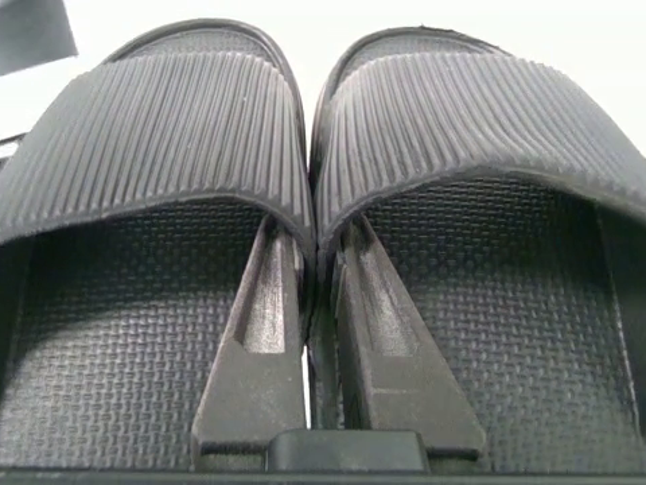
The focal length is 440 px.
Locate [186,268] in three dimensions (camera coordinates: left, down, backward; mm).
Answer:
(37, 7, -116)

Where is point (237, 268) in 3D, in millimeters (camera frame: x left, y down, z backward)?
(23, 7, -115)

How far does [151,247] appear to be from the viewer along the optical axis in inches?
4.64

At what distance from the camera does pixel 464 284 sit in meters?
0.121

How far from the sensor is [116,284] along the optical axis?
11.3 cm

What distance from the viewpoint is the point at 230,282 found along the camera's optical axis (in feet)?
0.372

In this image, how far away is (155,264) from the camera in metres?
0.116

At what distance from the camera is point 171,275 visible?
11.5 cm

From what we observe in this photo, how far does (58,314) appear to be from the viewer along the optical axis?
0.350 feet

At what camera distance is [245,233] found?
0.118 meters
